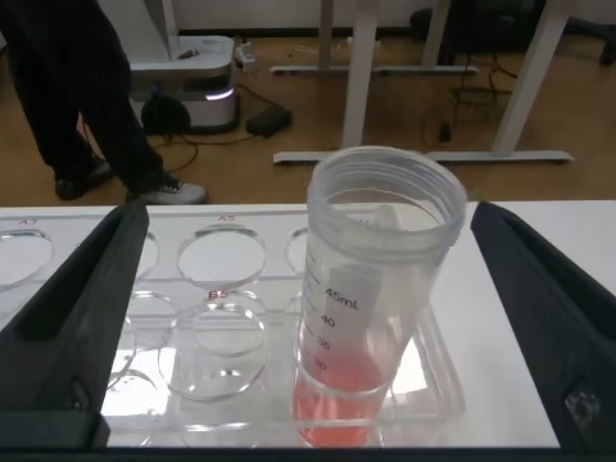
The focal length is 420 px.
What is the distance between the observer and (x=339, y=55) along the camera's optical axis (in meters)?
2.57

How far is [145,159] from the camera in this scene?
1209mm

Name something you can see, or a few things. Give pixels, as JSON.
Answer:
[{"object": "clear rack", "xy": [207, 315]}]

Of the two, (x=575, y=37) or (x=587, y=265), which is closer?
(x=587, y=265)

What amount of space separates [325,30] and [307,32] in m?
0.80

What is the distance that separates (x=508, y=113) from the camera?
1.57m

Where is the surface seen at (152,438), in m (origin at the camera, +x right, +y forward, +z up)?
(-0.059, 0.152, -0.078)

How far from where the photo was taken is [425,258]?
0.08 metres

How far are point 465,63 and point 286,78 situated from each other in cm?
111.7

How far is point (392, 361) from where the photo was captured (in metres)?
0.10

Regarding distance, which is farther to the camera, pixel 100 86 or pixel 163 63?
pixel 163 63

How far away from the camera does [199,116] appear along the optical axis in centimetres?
170.0

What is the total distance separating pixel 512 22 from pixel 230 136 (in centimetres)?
199.6

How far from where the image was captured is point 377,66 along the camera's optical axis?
2.45 metres

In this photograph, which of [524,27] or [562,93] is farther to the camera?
[524,27]

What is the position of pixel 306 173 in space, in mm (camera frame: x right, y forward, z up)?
(-10, 1568, 215)

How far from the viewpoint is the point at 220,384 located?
16.7 centimetres

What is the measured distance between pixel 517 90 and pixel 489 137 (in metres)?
0.36
